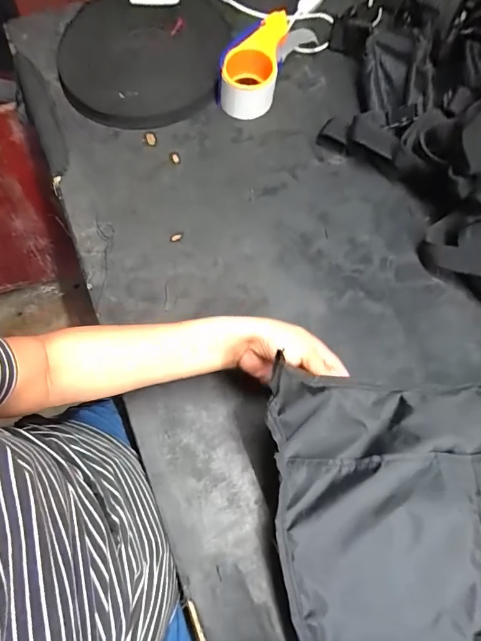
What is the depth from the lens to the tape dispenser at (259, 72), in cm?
57.6
